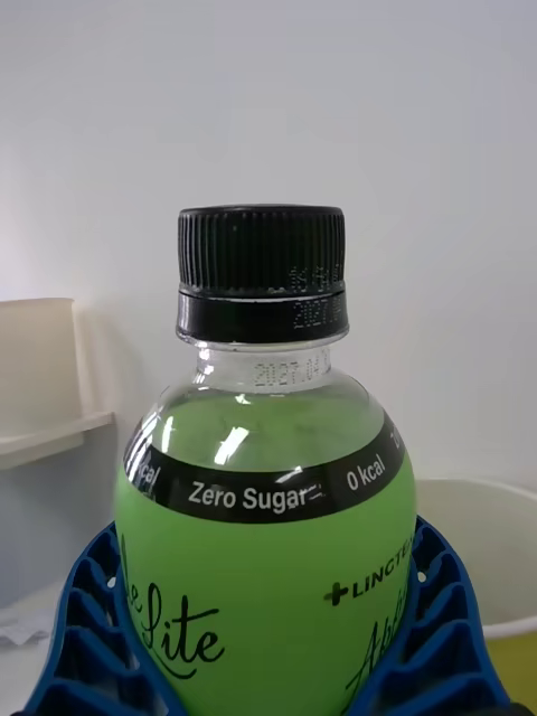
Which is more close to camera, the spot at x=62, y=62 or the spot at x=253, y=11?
The spot at x=253, y=11
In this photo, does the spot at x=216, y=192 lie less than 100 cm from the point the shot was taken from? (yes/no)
Yes
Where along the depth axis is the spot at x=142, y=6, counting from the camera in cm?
57.6 cm
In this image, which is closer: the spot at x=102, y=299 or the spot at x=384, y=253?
The spot at x=384, y=253
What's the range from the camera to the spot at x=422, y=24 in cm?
36.0 cm
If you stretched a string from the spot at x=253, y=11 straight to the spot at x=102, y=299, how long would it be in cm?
51.0 cm
